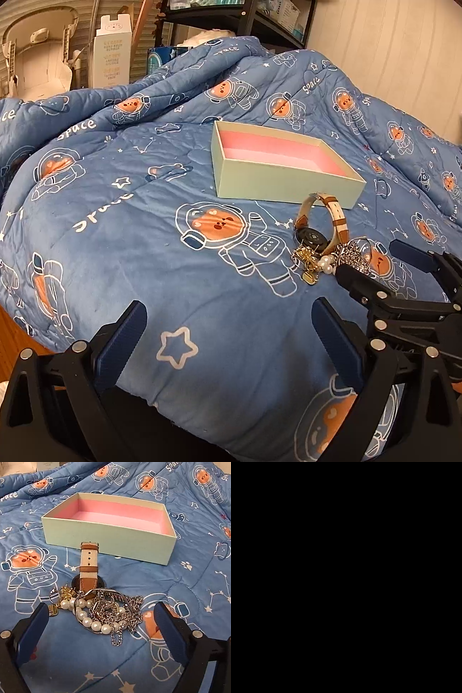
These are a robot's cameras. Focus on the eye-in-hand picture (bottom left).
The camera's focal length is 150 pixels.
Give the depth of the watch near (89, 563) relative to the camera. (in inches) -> The depth is 5.4 inches.
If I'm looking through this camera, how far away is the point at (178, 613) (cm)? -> 16.6 centimetres or so.
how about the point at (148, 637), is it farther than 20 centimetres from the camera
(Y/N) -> N
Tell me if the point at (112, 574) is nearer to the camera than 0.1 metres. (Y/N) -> N
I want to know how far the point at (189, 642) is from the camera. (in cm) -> 6.9 centimetres from the camera.
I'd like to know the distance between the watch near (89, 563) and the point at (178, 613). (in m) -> Somewhere around 0.119 metres.
